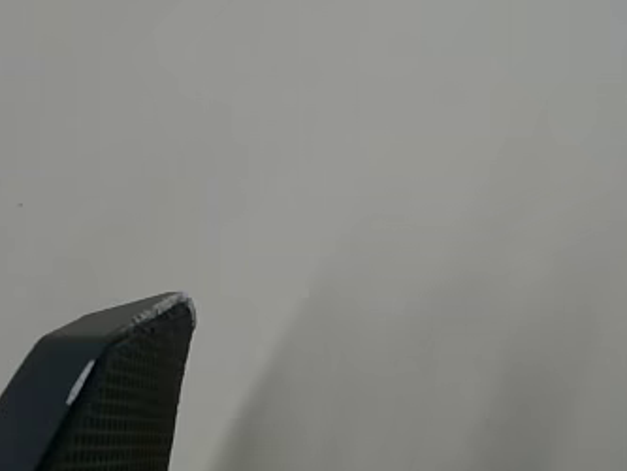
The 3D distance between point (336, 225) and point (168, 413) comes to 2.5 in.
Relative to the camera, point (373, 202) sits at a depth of 6.0 in.
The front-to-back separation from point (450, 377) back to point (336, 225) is 0.8 in.
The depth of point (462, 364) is 5.1 in.
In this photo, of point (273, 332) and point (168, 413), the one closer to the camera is point (168, 413).
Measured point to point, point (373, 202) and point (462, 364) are 1.6 in apart.
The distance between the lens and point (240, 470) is 4.7 in.
